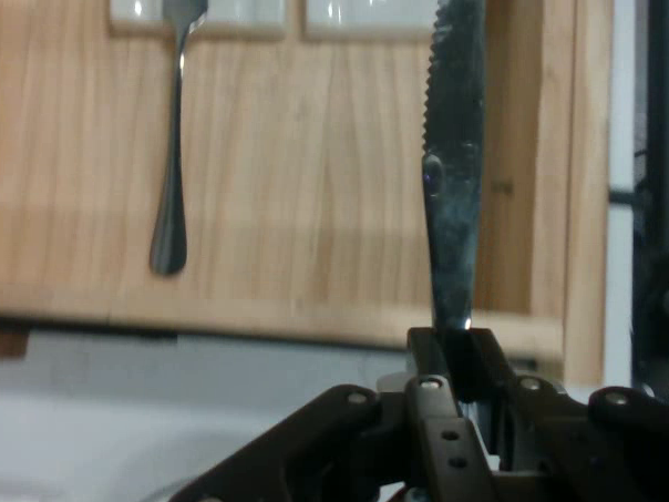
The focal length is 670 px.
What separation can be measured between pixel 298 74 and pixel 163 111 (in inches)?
3.38

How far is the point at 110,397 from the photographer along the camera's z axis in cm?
39.5

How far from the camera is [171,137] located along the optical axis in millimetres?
409

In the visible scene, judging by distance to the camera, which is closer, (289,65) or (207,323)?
(207,323)

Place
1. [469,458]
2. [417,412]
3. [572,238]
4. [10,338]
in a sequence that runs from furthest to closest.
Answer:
[10,338]
[572,238]
[417,412]
[469,458]

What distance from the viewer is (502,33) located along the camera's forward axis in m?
0.396

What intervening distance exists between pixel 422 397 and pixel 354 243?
26.5 centimetres

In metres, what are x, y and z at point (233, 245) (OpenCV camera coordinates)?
(-0.060, -0.003, 0.400)

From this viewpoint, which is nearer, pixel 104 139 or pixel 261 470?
pixel 261 470

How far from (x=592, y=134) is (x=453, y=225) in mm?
164

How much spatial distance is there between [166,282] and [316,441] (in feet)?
0.965

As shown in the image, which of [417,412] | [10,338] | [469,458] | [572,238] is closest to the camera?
[469,458]

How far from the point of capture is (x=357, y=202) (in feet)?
1.316

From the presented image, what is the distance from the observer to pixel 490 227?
1.226 ft

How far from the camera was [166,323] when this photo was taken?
314 millimetres

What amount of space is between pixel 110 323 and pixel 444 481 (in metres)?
0.248

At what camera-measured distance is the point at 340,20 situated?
401mm

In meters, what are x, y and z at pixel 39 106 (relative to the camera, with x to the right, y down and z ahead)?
(-0.181, -0.089, 0.417)

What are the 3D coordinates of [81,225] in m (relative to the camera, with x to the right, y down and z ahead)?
(-0.151, -0.015, 0.405)

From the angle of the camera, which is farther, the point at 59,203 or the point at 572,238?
the point at 59,203

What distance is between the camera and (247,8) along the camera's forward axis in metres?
0.403

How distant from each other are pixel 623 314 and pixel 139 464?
0.292m

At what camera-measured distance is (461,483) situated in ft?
0.325
